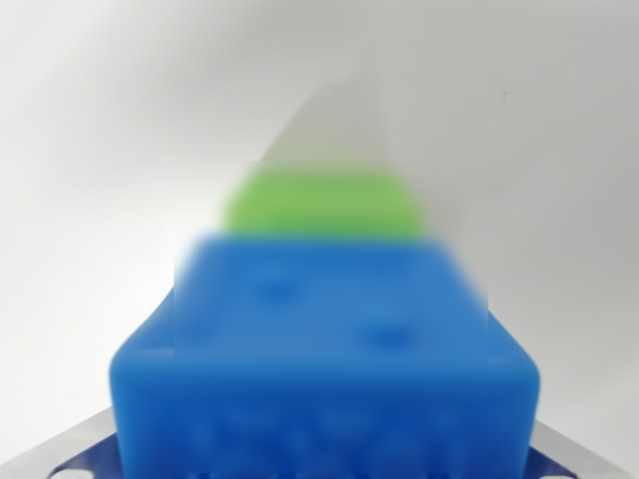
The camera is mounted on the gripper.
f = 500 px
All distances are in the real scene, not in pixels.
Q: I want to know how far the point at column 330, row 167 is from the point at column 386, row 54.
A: Between the point at column 330, row 167 and the point at column 386, row 54, the distance is 4.2 cm.
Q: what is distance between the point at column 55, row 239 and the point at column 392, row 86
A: The vector from the point at column 55, row 239 to the point at column 392, row 86 has a length of 13.5 cm.
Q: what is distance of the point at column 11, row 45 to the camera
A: The point at column 11, row 45 lies at roughly 16.9 cm from the camera.
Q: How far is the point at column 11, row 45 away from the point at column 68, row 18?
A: The direct distance between the point at column 11, row 45 and the point at column 68, row 18 works out to 2.2 cm.
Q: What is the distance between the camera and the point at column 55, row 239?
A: The camera sees the point at column 55, row 239 at a depth of 18.9 cm.
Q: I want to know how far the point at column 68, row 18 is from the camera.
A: The distance from the camera to the point at column 68, row 18 is 16.7 cm.
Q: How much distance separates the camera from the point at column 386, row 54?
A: The estimated depth of the point at column 386, row 54 from the camera is 17.0 cm.
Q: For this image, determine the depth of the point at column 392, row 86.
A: From the viewpoint of this photo, the point at column 392, row 86 is 17.3 cm away.
